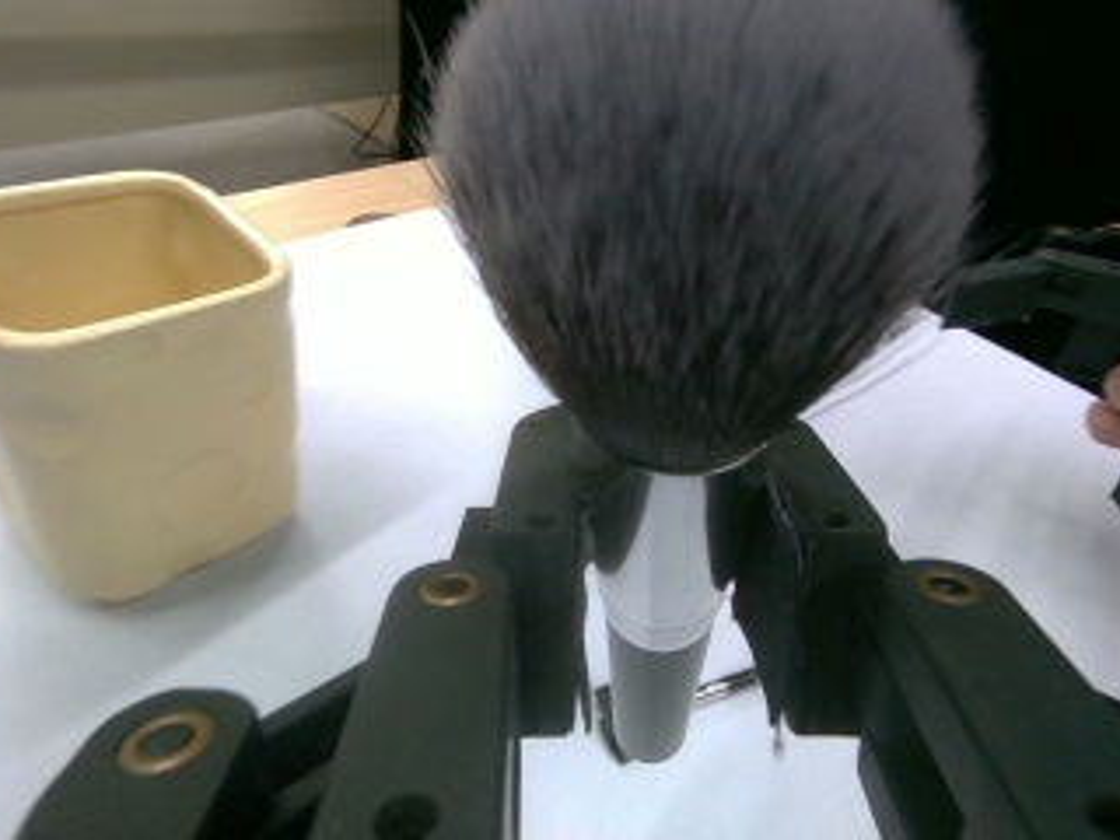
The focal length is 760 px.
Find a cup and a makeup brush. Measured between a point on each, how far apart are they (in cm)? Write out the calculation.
Cup: pixel (103, 288), depth ≈ 25.4 cm
Makeup brush: pixel (705, 155), depth ≈ 5.7 cm
Difference in the image plane ≈ 17.3 cm
Depth difference = 25.4 - 5.7 = 19.7 cm
Total distance = √(difference in the image plane² + depth difference²) = √(17.3² + 19.7²) = 26.2 cm
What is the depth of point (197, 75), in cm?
143.3
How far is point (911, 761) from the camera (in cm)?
6.5
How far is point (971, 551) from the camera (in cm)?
35.7
